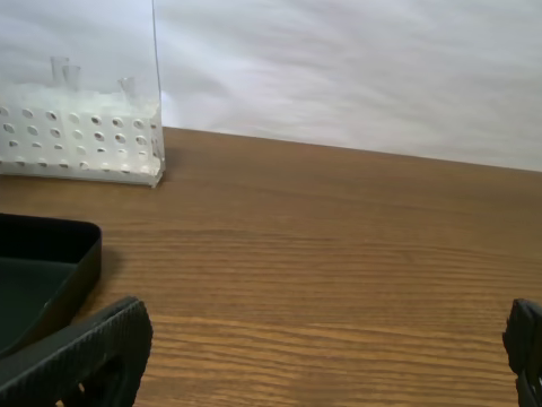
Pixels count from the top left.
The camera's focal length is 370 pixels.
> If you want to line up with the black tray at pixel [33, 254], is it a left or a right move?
left
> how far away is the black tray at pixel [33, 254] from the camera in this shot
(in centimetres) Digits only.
32.2
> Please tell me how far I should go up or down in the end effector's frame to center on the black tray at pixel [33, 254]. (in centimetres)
down: 11.6
